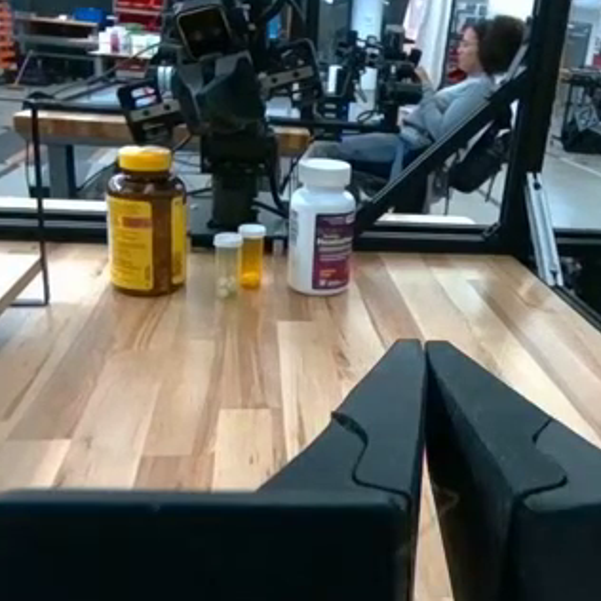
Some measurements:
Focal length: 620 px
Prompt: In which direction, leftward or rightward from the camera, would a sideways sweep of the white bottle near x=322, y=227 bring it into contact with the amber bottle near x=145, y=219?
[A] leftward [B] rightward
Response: [A] leftward

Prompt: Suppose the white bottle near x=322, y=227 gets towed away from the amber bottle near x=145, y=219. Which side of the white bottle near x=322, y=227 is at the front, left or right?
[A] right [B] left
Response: [A] right

